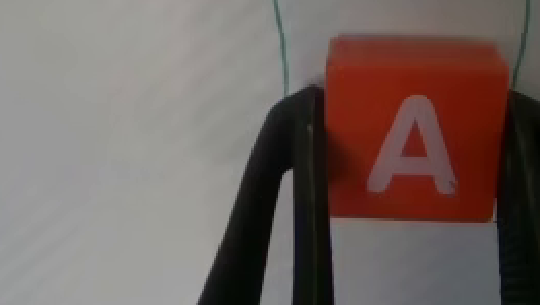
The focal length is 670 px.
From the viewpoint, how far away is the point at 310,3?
0.12m

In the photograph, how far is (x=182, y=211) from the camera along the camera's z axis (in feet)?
0.47

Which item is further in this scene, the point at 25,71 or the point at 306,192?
the point at 25,71

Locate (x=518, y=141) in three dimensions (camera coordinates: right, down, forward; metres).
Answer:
(0.039, -0.002, 0.100)

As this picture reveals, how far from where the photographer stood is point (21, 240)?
15.4 cm

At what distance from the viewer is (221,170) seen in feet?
0.46

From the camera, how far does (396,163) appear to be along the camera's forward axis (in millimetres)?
109

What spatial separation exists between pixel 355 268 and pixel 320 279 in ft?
0.19

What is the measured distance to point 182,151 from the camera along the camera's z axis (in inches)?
5.45

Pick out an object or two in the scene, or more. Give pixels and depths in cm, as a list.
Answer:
- block (411, 130): 10.7 cm

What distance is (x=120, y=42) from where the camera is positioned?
0.13 metres

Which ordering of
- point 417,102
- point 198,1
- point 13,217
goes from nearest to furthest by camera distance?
point 417,102 → point 198,1 → point 13,217

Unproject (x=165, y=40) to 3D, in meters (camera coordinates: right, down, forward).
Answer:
(-0.019, -0.021, 0.129)

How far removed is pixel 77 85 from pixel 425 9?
0.228 ft

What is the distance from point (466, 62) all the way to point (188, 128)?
58mm

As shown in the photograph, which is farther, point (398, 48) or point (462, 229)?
point (462, 229)

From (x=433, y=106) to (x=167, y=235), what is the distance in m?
0.07

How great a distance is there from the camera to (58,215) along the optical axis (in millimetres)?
150
